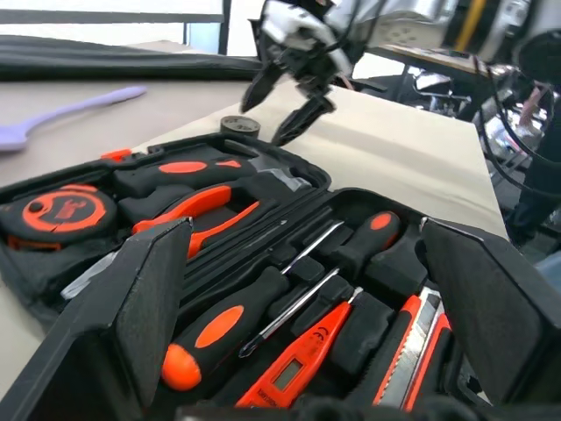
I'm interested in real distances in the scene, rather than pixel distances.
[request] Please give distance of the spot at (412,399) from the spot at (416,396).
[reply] In the real scene, the spot at (412,399) and the spot at (416,396) are separated by 3 mm, point to point.
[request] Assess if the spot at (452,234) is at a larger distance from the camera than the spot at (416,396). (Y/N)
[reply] N.
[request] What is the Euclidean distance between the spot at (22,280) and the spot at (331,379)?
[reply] Measured point to point, the spot at (22,280) and the spot at (331,379) are 160 mm apart.
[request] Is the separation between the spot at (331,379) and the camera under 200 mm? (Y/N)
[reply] Y.
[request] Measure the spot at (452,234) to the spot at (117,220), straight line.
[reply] The Euclidean distance from the spot at (452,234) to the spot at (117,220) measures 206 mm.
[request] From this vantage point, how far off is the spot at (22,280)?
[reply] Along the camera's viewing axis, the spot at (22,280) is 169 mm out.
